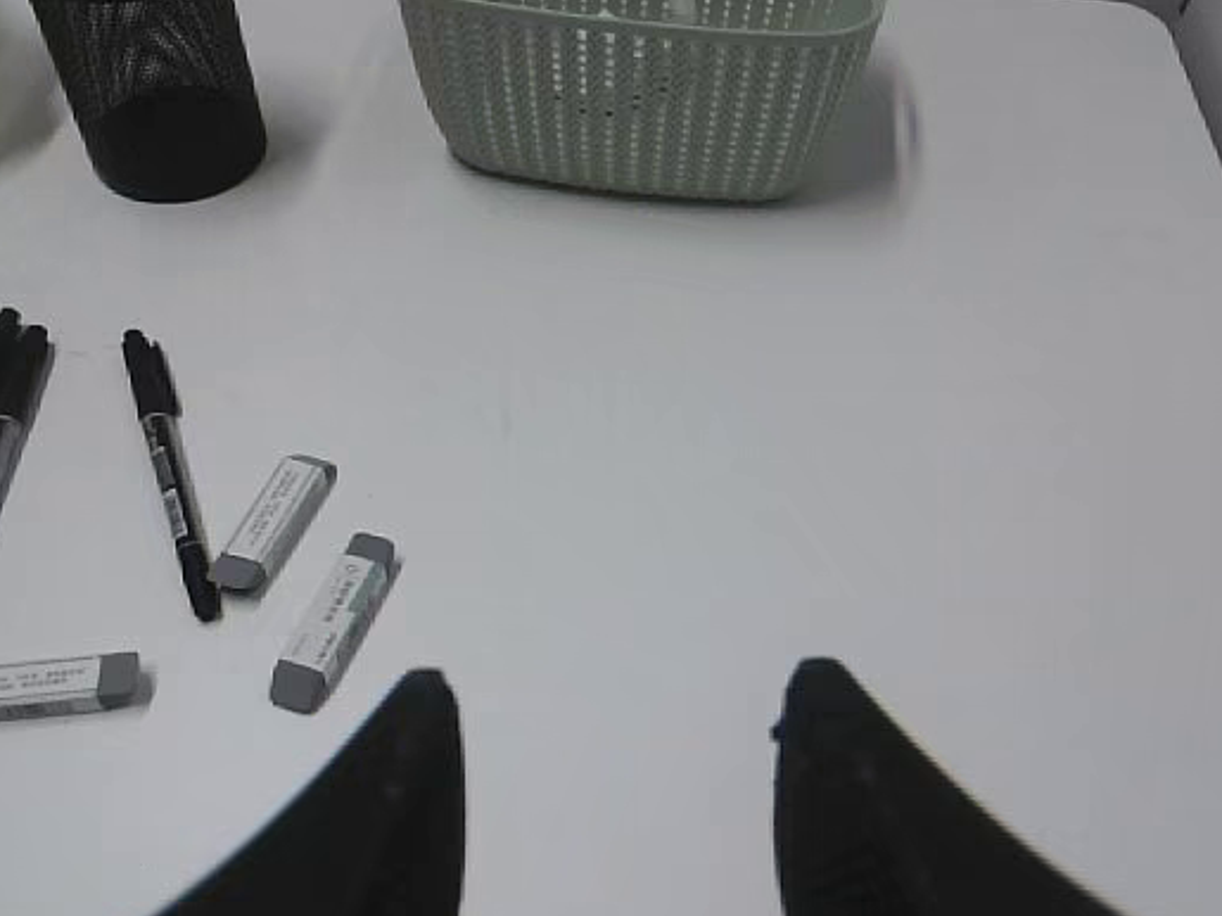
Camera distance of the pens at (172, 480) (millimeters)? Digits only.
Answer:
398
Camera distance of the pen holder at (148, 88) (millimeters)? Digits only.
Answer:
463
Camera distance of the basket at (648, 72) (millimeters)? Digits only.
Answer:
451
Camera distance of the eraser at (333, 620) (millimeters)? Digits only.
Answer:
364
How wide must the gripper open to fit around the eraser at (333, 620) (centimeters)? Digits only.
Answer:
2.0
